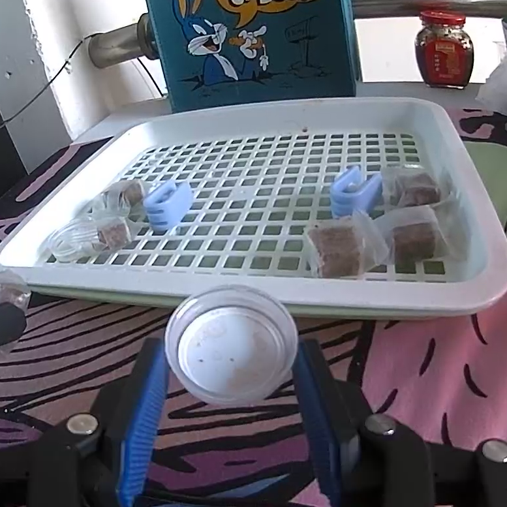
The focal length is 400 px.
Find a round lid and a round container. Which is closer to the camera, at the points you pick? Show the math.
Round lid: at (433, 17), depth ≈ 40.1 cm
Round container: at (230, 340), depth ≈ 12.7 cm
Comparison: 12.7 < 40.1
Answer: round container
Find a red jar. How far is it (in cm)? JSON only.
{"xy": [444, 49], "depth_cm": 41.2}
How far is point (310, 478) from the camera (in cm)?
13.1
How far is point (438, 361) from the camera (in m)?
0.156
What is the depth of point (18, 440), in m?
0.165
